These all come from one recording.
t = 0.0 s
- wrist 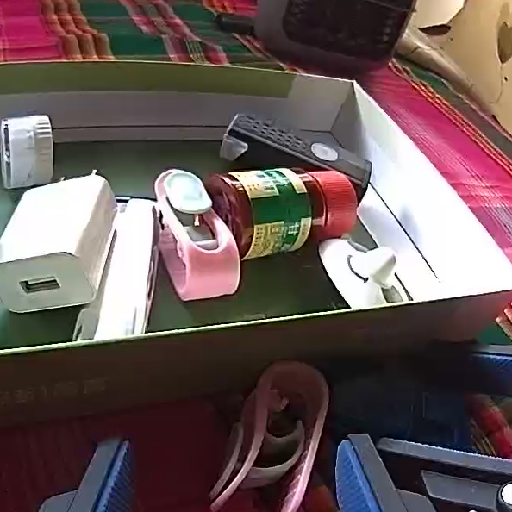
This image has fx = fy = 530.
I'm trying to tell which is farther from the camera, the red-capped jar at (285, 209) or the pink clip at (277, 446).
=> the red-capped jar
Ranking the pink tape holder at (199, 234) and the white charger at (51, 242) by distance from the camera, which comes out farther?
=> the pink tape holder
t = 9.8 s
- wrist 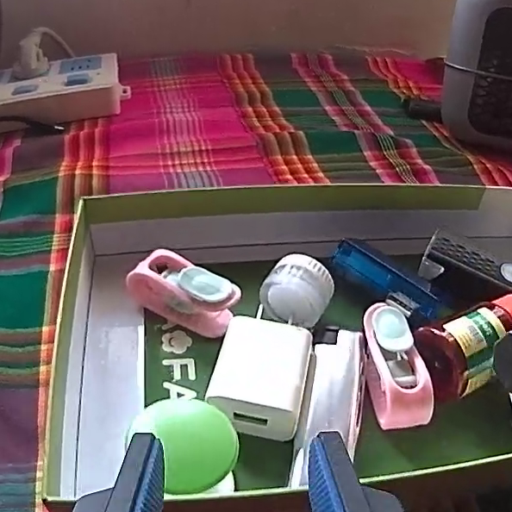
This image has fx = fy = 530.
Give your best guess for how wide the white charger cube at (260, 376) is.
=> 3.3 centimeters
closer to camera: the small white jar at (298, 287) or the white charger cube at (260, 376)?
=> the white charger cube
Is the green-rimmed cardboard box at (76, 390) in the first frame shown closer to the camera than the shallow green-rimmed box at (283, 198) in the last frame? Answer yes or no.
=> yes
